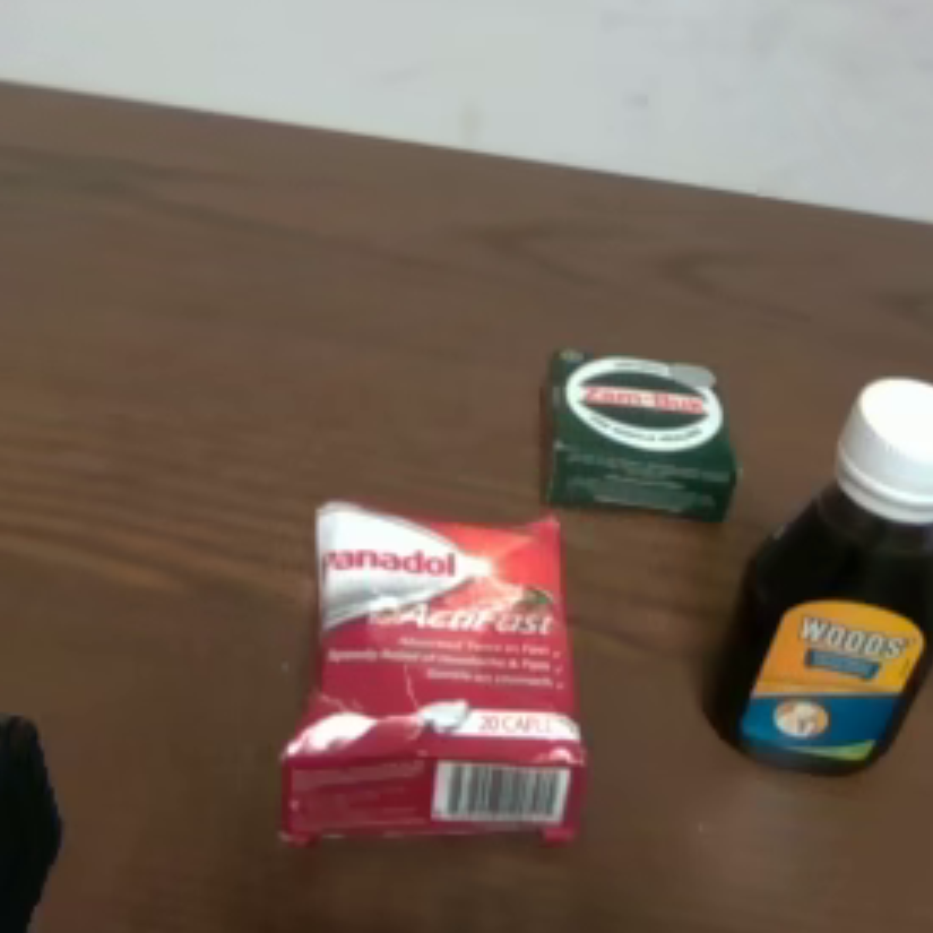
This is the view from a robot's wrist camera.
Input: Between the small green box located at <642, 452> and the bottle located at <836, 629>, which is at greater depth?
Output: the small green box
Input: How wide is the small green box located at <642, 452>, so I know how far to open the claw?
Output: 2.4 inches
Input: Report the depth value at the white cap located at <914, 439>.
Output: 9.4 inches
